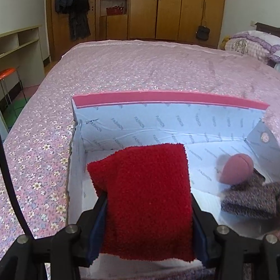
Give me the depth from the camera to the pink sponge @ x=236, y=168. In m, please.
0.199

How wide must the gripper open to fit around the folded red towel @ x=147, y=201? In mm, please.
49

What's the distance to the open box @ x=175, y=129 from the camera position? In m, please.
0.239

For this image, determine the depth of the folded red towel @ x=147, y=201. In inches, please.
3.7

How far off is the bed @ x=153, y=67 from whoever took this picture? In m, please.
0.550

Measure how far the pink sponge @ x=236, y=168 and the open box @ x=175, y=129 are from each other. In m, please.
0.101

